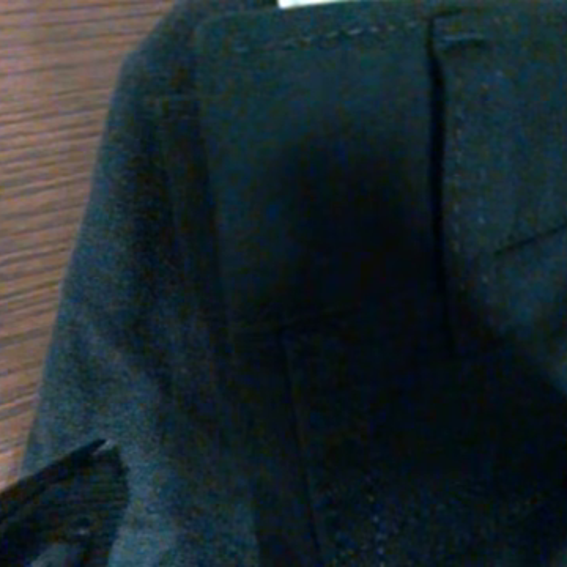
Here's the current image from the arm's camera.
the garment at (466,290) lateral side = right
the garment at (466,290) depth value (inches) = 5.4
